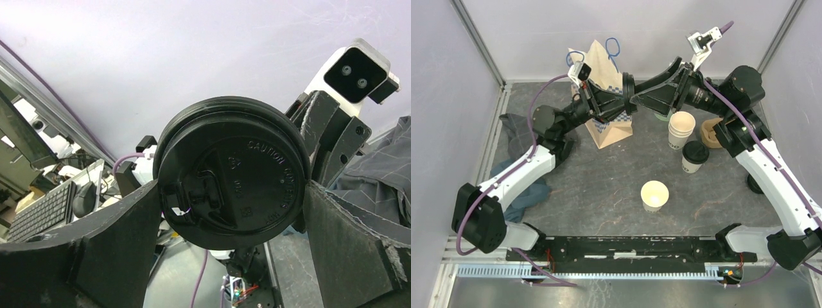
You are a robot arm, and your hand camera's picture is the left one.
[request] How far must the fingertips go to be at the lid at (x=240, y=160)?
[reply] 0.017 metres
